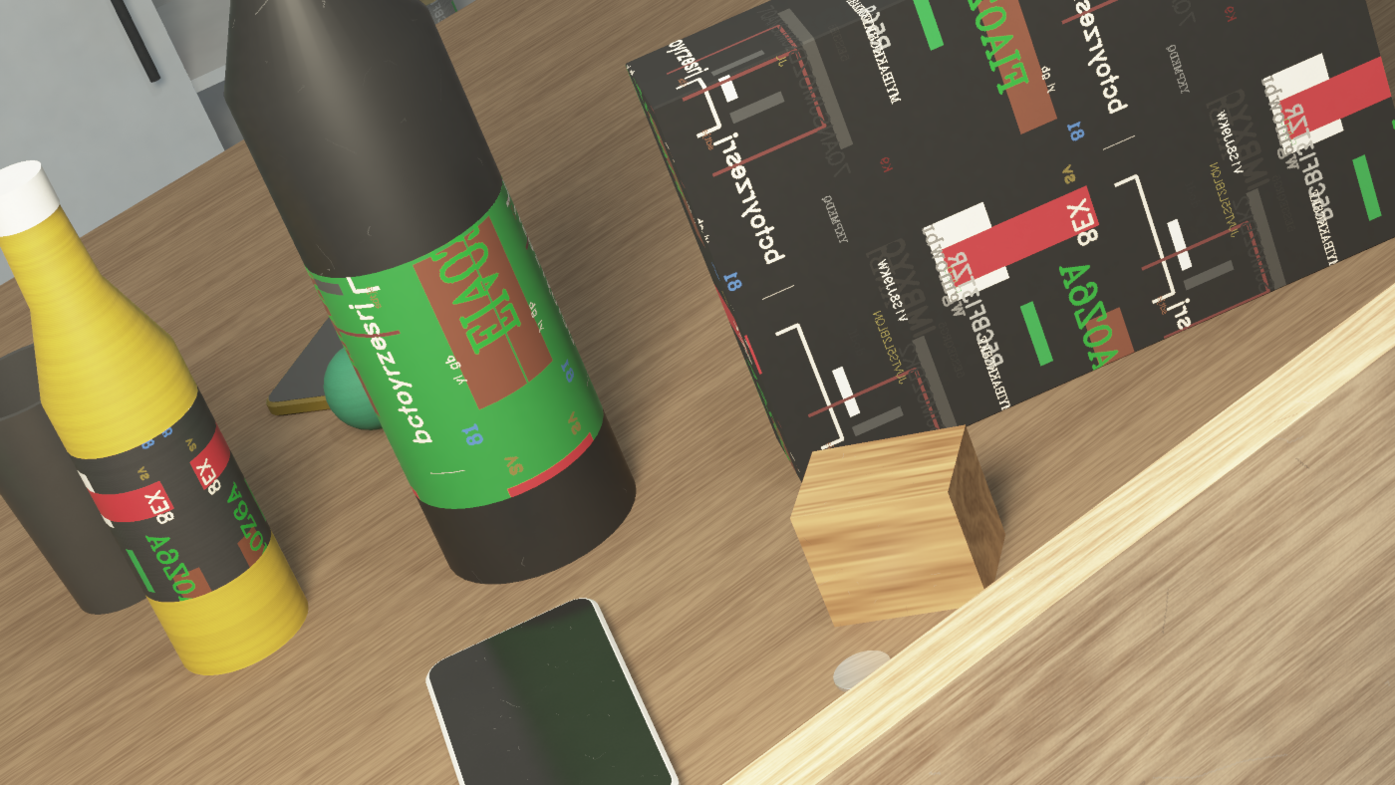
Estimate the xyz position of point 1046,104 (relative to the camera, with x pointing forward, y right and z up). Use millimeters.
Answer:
(1167, 138, 114)

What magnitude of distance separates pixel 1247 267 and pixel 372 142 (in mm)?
362

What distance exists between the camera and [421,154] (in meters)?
1.155

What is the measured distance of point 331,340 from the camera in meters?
1.490

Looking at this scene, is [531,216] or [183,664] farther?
[531,216]

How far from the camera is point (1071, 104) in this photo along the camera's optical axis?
1169 mm

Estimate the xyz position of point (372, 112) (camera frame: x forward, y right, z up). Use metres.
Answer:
(1.139, -0.125, 0.108)

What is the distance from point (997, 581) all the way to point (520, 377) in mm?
541

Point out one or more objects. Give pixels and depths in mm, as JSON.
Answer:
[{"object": "coin", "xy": [858, 668], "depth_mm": 1099}]

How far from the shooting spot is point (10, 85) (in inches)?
111.38

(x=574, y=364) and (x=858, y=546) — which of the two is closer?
(x=858, y=546)

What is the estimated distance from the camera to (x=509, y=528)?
1.229 meters

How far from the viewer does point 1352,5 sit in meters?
1.179

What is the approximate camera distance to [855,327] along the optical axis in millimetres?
1190

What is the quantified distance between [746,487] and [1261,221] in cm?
23.9

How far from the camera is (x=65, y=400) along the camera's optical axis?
3.943ft

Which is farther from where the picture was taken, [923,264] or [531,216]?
[531,216]

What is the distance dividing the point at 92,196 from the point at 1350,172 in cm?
189.3
